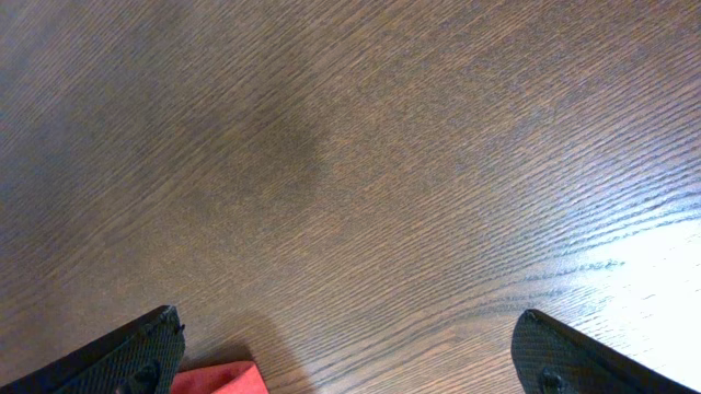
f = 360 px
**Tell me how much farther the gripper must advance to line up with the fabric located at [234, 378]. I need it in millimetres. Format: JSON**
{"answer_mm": 94}

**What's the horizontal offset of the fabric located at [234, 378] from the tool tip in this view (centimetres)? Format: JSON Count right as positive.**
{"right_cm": -7.6}

